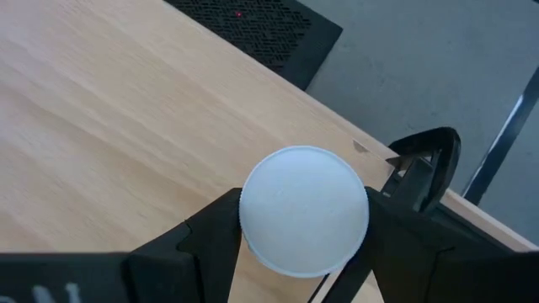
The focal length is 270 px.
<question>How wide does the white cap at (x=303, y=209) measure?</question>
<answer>4.3cm.</answer>
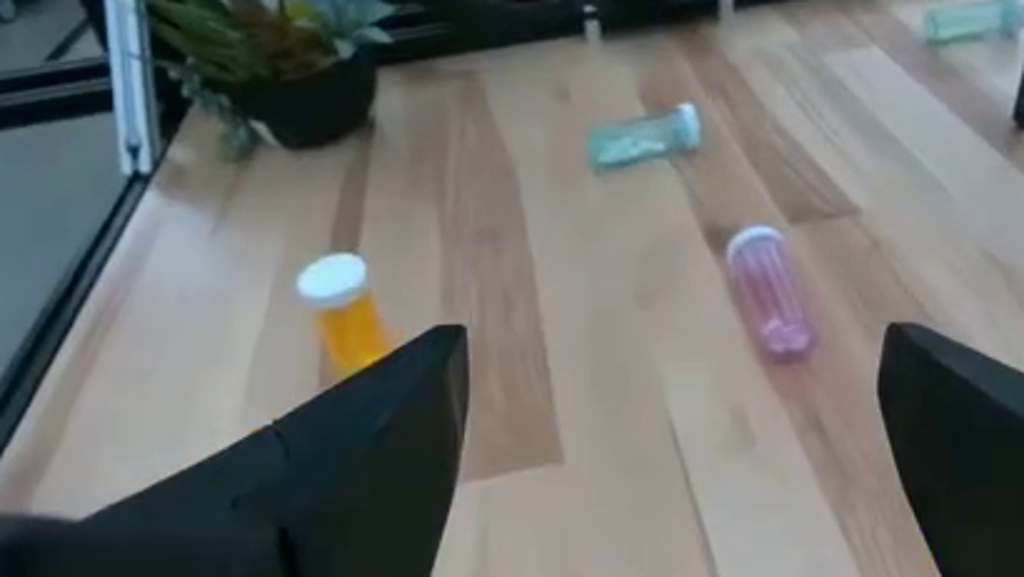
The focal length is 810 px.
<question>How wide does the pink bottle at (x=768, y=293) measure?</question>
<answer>2.8cm.</answer>
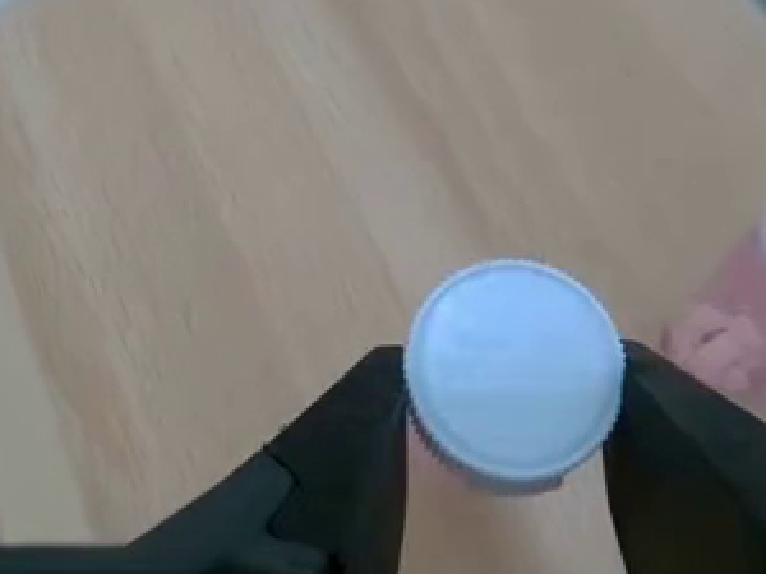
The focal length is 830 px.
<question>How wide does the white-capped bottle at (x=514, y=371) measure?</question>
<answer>2.6cm.</answer>
